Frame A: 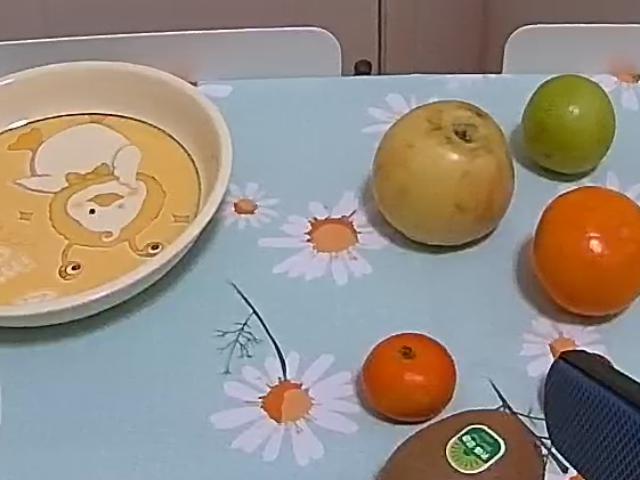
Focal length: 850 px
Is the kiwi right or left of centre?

right

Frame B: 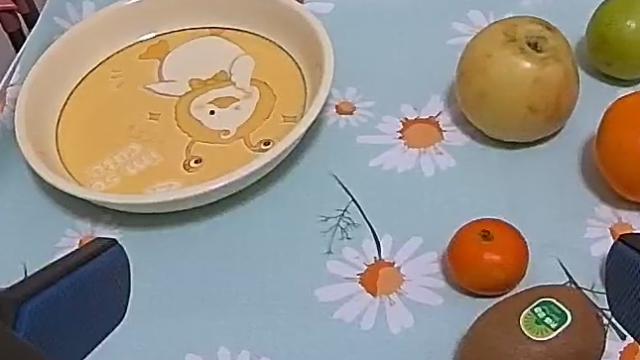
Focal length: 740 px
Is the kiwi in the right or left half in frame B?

right

